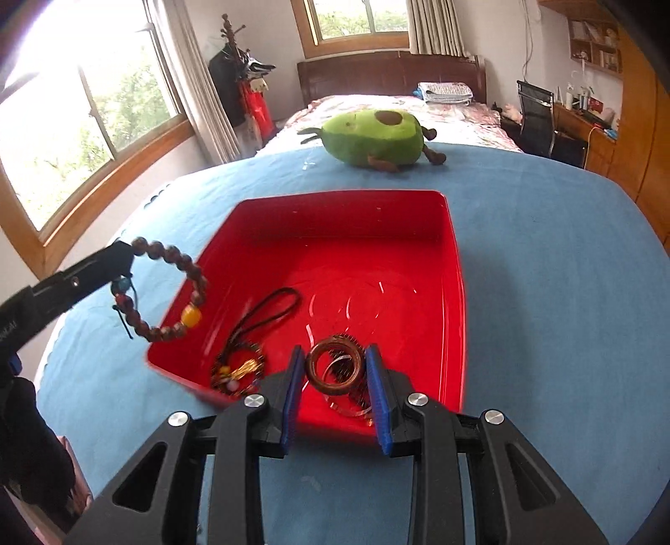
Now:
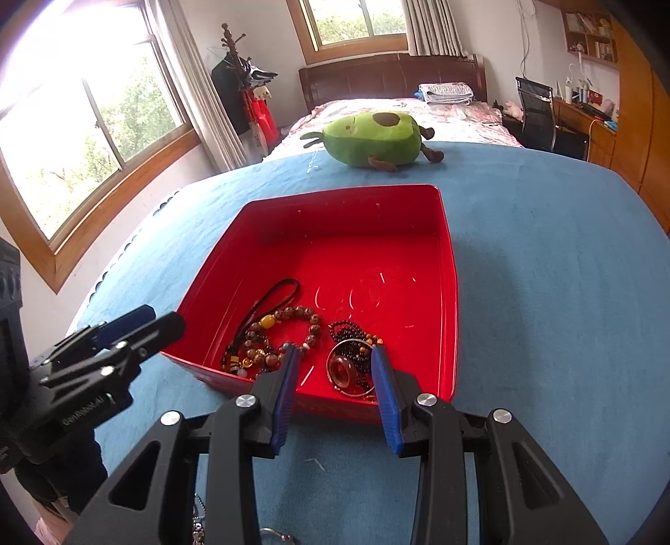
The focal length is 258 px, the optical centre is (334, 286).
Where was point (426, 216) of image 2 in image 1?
[429, 222]
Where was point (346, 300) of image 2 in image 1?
[343, 310]
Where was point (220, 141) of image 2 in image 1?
[214, 133]
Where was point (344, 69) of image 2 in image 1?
[343, 65]
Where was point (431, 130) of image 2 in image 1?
[434, 131]
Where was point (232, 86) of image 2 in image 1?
[229, 77]
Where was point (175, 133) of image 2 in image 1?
[170, 123]
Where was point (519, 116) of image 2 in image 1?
[518, 119]
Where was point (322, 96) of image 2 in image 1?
[320, 90]
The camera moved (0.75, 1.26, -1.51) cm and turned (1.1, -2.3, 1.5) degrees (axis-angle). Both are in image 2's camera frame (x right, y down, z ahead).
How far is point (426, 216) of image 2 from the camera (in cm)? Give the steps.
Match in image 1: (429, 222)
Lens distortion: small
With the camera's turn undone = (429, 222) rotated by (-1.1, 2.3, -1.5) degrees = (439, 224)
Parallax in x = 439 - 426 = 13 px
Pixels from centre = 439 - 334 = 105 px
Depth = (focal length * move right - pixels from centre * move ahead) / parallax = (258 * 0.75 - 105 * (-1.51)) / 13 = (193.5 - (-158.55)) / 13 = 352.05 / 13 = 27.1 cm
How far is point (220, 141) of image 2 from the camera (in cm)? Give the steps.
Match in image 1: (214, 133)
Lens distortion: too large to triangulate
Depth ~ 158.2 cm
